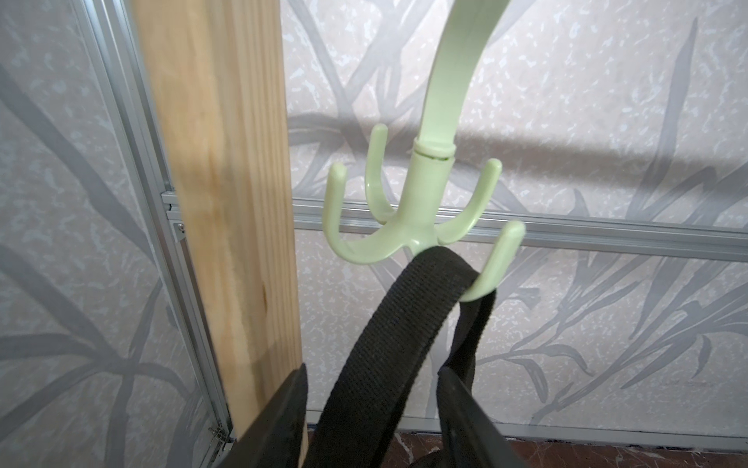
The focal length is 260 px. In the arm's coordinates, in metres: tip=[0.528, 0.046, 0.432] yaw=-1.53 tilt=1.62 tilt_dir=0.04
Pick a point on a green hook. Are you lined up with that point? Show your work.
Green hook: pixel (424, 194)
Where the gripper would land if lowered straight down: (372, 381)
Offset right in the picture ~ 0.016 m
Offset up in the picture ~ 0.025 m
Picture right, in the arm's axes = (cos(yaw), sin(yaw)) = (cos(-1.53), sin(-1.53)) = (0.041, -0.999)
Picture up, in the arm's axes = (-sin(yaw), cos(yaw)) = (0.999, 0.041)
Move = offset right * picture right + offset up * picture up = 0.016 * (0.041, -0.999) + 0.025 * (0.999, 0.041) = (0.026, -0.015) m
New position = tip + move = (0.528, 0.046) + (0.026, -0.015) = (0.554, 0.031) m
Length of the move = sqrt(0.026**2 + (-0.015)**2) = 0.030 m
Lined up (within 0.02 m)? 0.030 >= 0.02, so no
